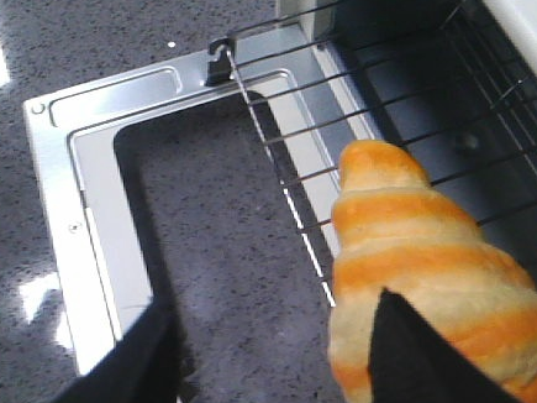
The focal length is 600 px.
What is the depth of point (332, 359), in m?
0.213
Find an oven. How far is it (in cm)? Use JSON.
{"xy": [435, 29], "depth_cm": 36.6}
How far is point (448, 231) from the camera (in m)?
0.212
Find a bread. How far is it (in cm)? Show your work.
Position in the image: (410, 244)
Edge pixels: (333, 277), (532, 283)
Span in pixels = √((532 − 333)² + (283 − 277)²) = 199 px
Actual span ≈ 6.8 cm
Depth = focal length × actual span / span in pixels = 600 × 6.8 / 199 = 20.5 cm
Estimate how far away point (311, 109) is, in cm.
32.3
